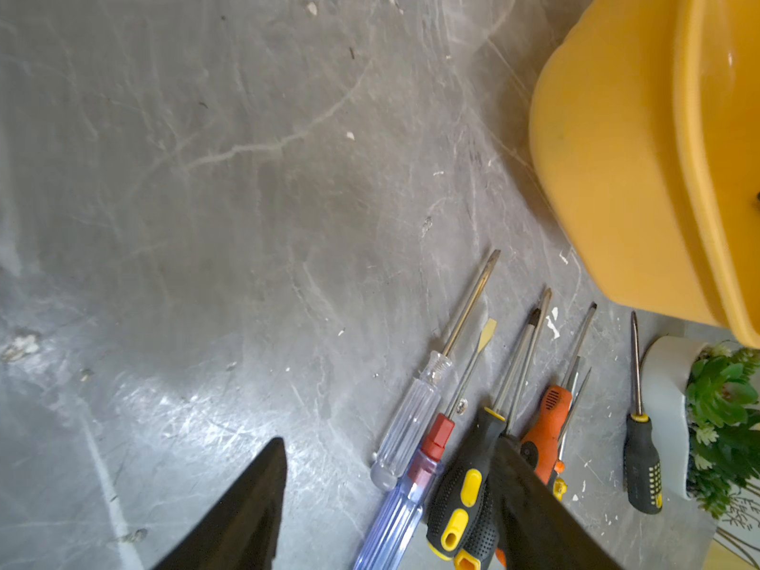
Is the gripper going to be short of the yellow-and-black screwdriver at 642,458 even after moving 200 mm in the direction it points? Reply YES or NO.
NO
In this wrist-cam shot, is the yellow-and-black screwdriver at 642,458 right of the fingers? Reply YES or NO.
YES
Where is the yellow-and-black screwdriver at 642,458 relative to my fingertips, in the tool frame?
right: 252 mm, down: 199 mm and forward: 139 mm
